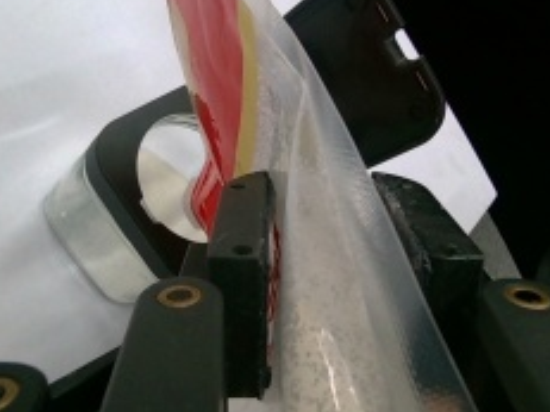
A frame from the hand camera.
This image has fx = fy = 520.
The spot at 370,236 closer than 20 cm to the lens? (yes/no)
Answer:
Yes
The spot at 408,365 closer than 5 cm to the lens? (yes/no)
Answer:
No
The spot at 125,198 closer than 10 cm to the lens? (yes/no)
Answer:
No
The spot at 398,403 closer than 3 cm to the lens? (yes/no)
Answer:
No
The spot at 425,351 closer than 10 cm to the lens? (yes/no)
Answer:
Yes
